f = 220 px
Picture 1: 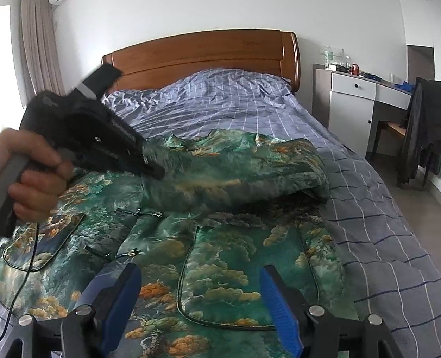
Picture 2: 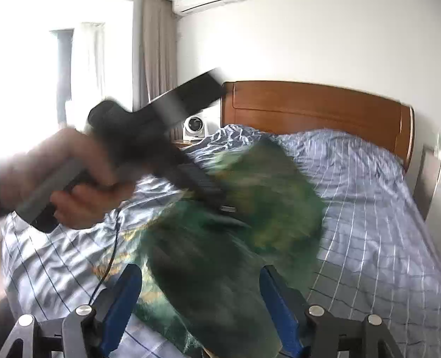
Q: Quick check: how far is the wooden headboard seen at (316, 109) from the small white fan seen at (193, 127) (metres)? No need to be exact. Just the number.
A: 1.30
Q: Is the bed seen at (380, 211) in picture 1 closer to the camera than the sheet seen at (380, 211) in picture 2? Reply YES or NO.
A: YES.
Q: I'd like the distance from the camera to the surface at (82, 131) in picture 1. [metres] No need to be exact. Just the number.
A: 0.16
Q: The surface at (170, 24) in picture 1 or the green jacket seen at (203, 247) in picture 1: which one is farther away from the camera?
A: surface at (170, 24) in picture 1
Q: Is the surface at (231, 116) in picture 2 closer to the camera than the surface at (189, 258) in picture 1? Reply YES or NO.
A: NO.
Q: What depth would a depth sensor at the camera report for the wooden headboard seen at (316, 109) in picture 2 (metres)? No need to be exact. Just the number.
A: 1.62
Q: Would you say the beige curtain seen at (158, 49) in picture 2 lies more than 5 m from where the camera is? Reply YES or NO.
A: NO.
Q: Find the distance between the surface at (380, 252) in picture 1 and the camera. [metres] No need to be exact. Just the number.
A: 0.23
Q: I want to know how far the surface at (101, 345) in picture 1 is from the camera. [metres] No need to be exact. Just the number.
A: 0.05
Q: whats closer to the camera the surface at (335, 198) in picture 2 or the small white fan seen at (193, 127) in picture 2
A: surface at (335, 198) in picture 2
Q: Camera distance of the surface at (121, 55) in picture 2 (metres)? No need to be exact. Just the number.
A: 2.17
